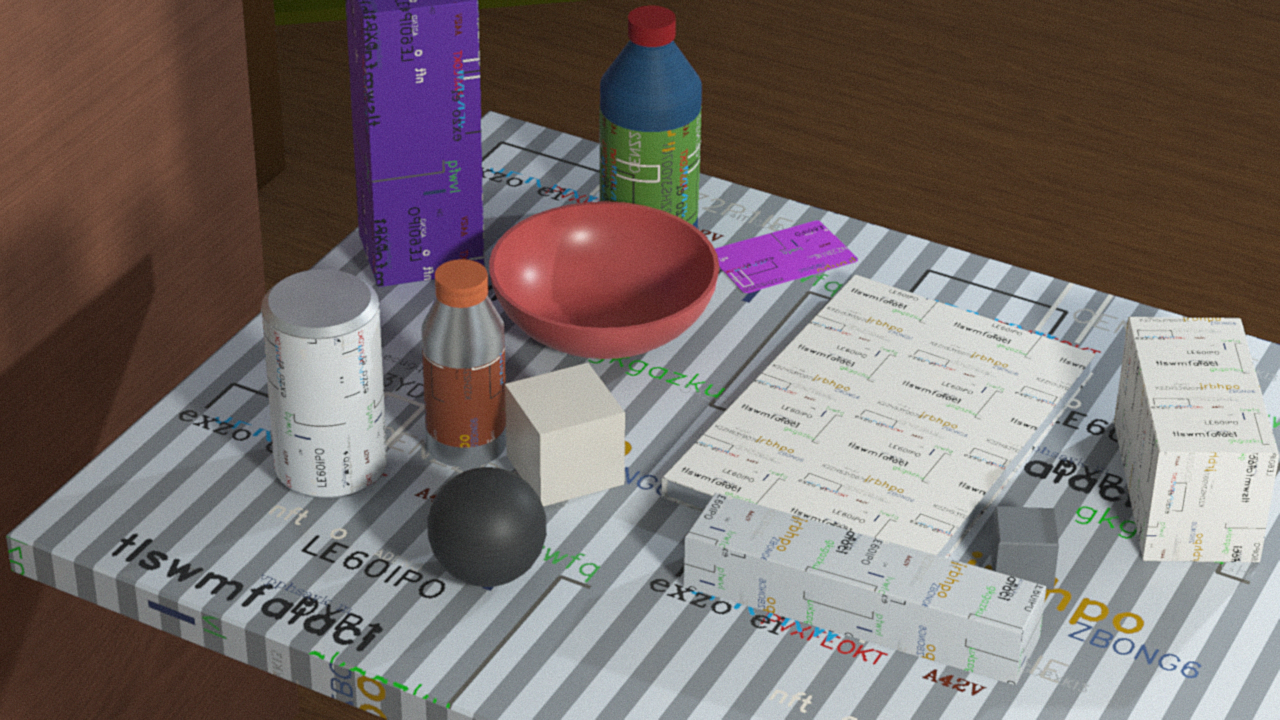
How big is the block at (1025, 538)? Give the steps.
Physical size ~ 4.1 cm
Endpoints: (1021, 578), (1029, 507)
Size in the image = sqrt((1029 - 1021)**2 + (578 - 507)**2) = 71 px
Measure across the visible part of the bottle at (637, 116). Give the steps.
Physical size ~ 6.4 cm
Endpoints: (600, 115), (700, 118)
Size in the image = sqrt((700 - 600)**2 + (118 - 115)**2) = 100 px
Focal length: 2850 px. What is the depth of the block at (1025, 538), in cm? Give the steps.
Distance from the camera = focal length * physical size / size in the image = 2850 * 4.1 / 71 = 164.6 cm
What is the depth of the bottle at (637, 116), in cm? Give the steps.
Distance from the camera = focal length * physical size / size in the image = 2850 * 6.4 / 100 = 182.4 cm
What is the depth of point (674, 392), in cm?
174.9
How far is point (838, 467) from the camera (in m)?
1.665
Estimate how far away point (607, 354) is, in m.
1.742
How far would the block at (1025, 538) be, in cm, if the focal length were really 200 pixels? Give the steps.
Distance from the camera = focal length * physical size / size in the image = 200 * 4.1 / 71 = 11.5 cm
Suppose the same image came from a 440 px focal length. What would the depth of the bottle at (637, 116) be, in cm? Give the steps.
Distance from the camera = focal length * physical size / size in the image = 440 * 6.4 / 100 = 28.2 cm
